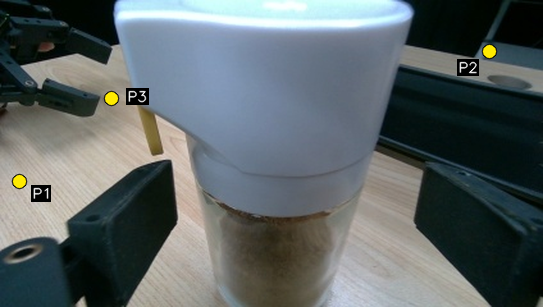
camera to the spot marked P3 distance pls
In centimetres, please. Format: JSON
{"value_cm": 30.9}
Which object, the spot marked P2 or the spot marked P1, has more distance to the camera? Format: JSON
{"value": "spot marked P2"}
